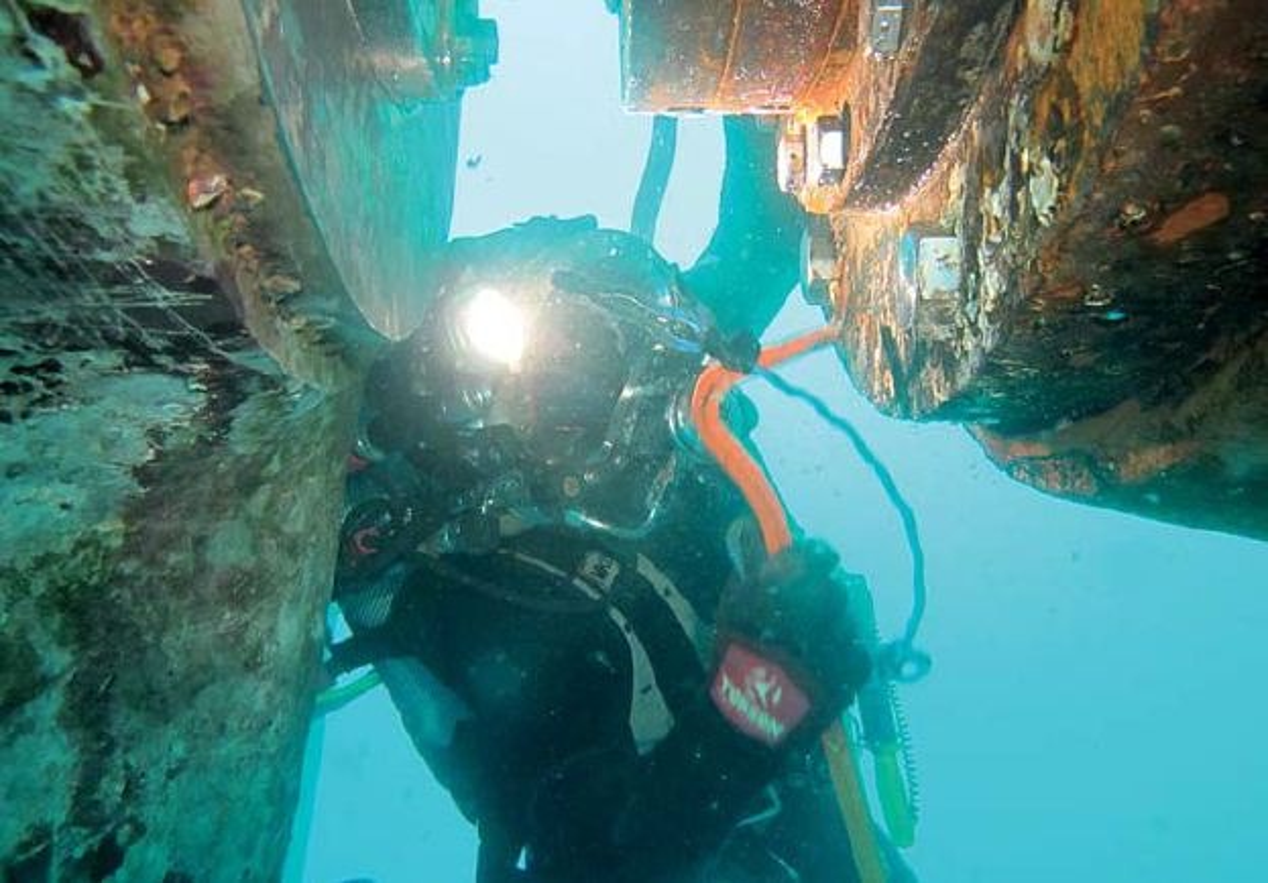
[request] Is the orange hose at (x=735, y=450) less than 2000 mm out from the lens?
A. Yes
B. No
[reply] A
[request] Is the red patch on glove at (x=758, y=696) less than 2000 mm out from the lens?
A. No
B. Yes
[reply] B
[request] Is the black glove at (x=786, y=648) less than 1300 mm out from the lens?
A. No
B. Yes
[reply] B
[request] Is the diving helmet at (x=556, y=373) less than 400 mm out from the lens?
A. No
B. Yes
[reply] A
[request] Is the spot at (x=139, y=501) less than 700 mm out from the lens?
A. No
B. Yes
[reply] B
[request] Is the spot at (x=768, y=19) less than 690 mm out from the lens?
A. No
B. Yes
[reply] B
